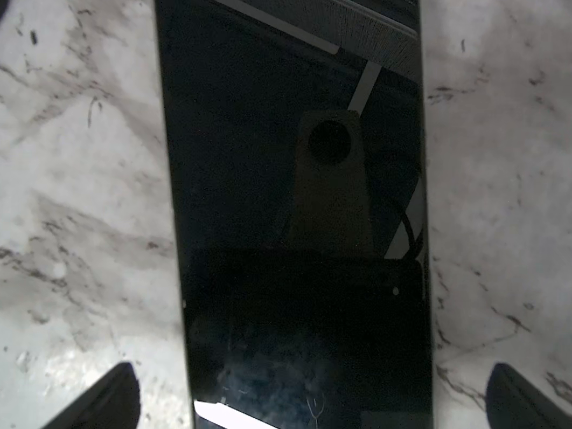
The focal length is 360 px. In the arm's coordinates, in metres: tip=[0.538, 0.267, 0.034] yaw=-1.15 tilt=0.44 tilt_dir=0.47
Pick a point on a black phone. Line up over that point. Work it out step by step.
Black phone: at (292, 203)
Where the gripper would land: (311, 372)
Gap right in the image ~ -0.005 m
Gap up in the image ~ 0.045 m
Image right, in the arm's axes = (cos(yaw), sin(yaw)) = (cos(-1.15), sin(-1.15)) = (0.408, -0.913)
Image up, in the arm's axes = (-sin(yaw), cos(yaw)) = (0.913, 0.408)
Move = gap right * image right + gap up * image up = -0.005 * (0.408, -0.913) + 0.045 * (0.913, 0.408) = (0.039, 0.023) m
Target = tip + move = (0.538, 0.267) + (0.039, 0.023) = (0.577, 0.290) m
Length of the move = sqrt(0.039**2 + 0.023**2) = 0.045 m
Already lined up (within 0.02 m)? 0.045 >= 0.02, so no
